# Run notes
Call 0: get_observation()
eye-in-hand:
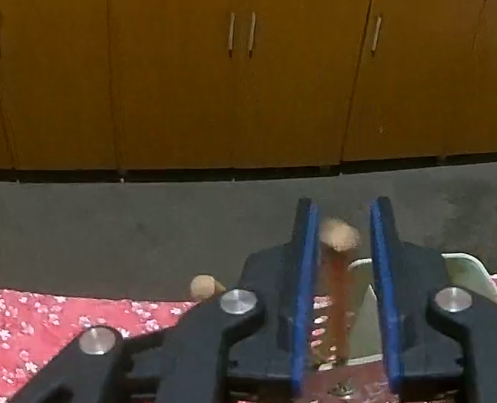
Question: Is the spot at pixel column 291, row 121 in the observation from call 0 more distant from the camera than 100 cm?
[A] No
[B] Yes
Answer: B

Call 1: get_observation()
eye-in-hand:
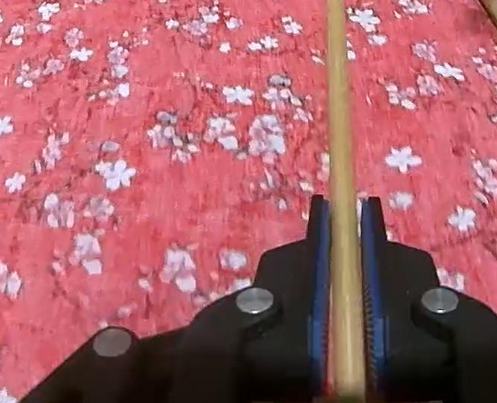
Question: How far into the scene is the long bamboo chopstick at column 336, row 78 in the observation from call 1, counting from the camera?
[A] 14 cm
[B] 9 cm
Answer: A

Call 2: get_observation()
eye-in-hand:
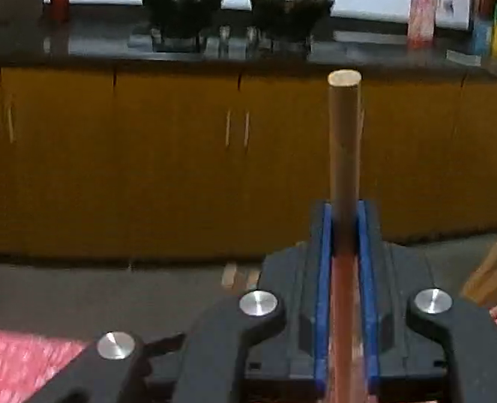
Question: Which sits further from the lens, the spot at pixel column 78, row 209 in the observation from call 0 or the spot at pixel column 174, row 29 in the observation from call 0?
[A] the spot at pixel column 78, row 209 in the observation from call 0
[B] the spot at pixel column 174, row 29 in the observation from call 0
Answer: A

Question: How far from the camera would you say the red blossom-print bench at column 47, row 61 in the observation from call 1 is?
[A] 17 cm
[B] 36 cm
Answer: A

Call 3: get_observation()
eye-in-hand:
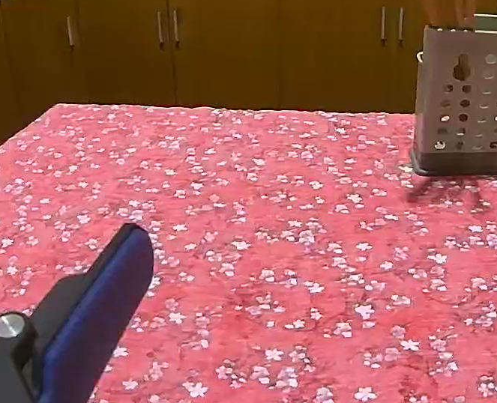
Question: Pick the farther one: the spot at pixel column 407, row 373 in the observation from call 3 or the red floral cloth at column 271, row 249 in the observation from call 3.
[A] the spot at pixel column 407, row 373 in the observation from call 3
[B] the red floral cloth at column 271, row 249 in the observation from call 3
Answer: B

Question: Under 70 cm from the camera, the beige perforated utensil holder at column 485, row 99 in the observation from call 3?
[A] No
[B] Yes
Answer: B

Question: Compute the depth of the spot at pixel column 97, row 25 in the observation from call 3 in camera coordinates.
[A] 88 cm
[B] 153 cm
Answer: B

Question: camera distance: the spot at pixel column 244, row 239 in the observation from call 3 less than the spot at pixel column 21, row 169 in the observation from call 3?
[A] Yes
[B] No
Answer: A

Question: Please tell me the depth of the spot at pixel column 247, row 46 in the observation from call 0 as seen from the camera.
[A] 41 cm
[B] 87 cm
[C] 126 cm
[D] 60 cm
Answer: C

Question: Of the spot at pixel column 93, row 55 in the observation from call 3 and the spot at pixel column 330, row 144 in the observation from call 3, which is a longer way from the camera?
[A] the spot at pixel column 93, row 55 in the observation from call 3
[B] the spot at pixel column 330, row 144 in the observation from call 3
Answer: A

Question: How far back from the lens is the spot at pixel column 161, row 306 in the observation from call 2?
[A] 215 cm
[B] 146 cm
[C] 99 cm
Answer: B

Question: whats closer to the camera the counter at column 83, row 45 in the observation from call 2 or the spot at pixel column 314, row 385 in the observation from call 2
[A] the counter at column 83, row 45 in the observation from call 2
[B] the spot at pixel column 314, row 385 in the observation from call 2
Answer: B

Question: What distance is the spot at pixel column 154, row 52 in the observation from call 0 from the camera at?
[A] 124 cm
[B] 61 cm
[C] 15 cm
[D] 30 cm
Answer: A

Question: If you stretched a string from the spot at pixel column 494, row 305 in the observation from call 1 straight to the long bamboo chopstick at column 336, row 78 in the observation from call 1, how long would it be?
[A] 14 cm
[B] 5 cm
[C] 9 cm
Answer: C

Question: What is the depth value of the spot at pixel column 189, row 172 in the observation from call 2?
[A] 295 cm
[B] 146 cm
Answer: B

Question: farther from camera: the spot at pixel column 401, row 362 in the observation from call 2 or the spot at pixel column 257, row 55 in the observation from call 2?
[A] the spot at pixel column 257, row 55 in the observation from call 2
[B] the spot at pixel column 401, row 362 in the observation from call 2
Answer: A

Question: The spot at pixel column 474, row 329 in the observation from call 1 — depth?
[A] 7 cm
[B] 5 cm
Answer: A

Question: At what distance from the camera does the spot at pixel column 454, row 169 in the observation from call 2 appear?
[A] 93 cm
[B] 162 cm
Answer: B

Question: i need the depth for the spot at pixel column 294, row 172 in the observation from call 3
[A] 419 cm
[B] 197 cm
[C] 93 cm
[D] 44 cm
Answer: D

